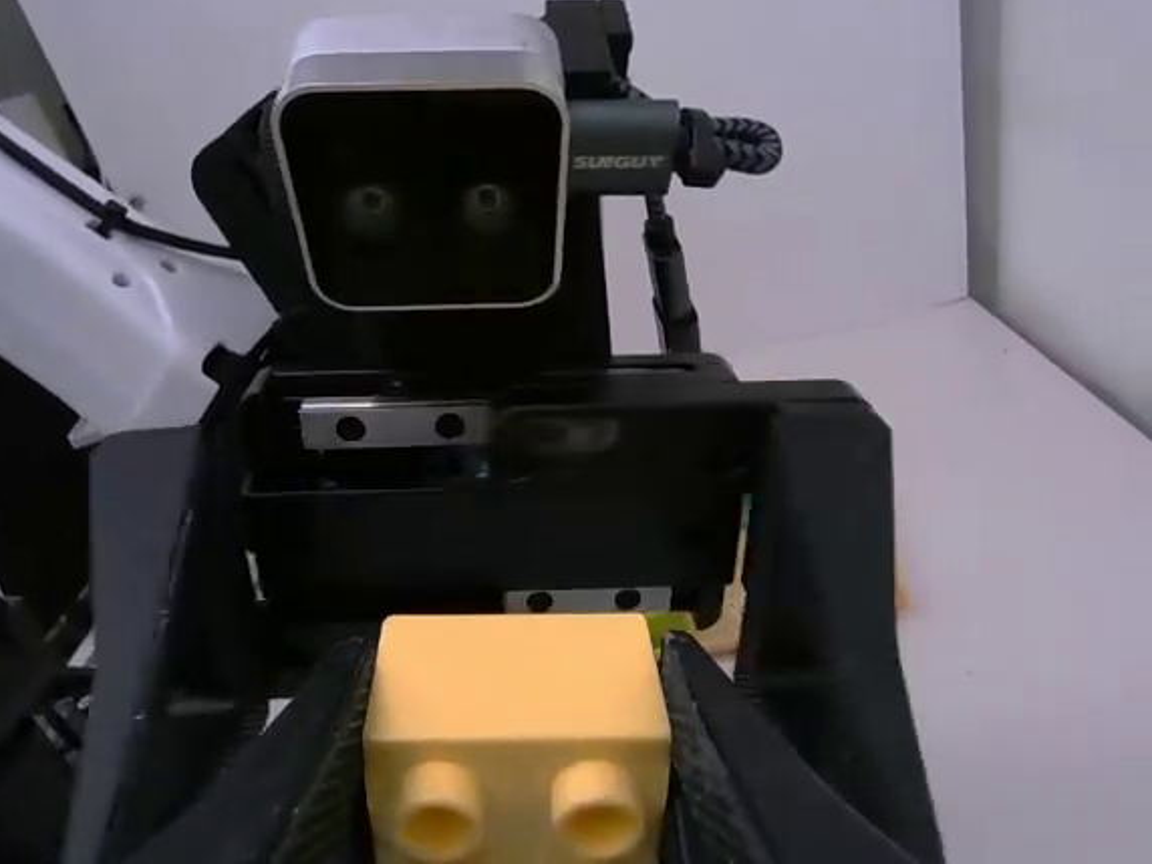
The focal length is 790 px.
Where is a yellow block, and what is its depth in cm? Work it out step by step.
Pixel: (516, 685)
Endpoints: (363, 738), (669, 738)
Size in pixels = 669 - 363 = 306 px
Actual size ≈ 3.1 cm
Depth = focal length × actual size / size in pixels = 790 × 3.1 / 306 = 8.0 cm
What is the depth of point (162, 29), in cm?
67.8
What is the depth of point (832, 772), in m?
0.10
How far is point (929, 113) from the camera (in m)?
0.70
